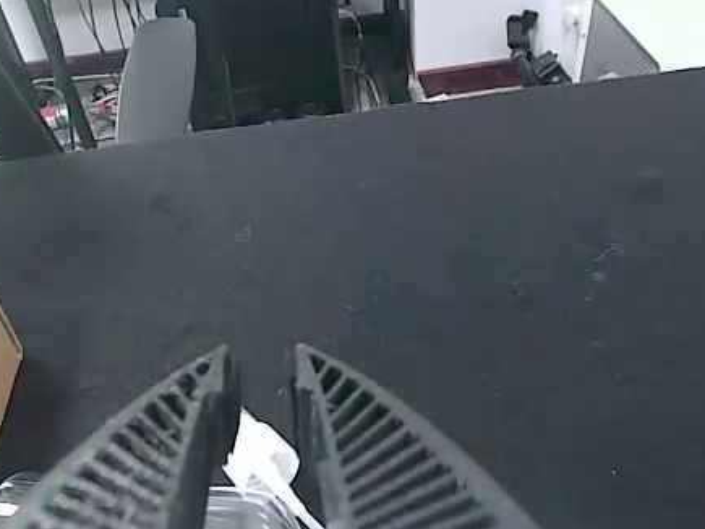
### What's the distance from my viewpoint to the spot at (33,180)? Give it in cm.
about 42.3 centimeters

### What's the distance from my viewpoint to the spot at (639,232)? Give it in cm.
about 33.6 centimeters

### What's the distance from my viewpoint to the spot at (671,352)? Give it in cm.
about 28.6 centimeters

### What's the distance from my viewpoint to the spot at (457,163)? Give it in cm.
about 39.0 centimeters

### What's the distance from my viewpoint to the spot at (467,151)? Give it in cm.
about 39.7 centimeters

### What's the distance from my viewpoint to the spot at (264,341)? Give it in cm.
about 31.0 centimeters

